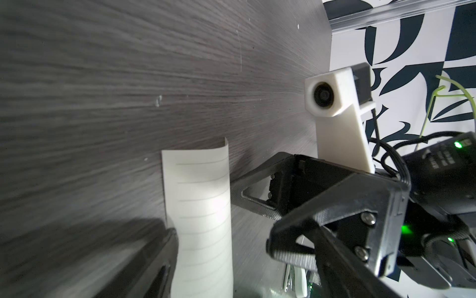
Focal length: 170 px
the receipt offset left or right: 1.1 inches to the left
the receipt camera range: 4.1 inches
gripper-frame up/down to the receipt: 0.3 inches up
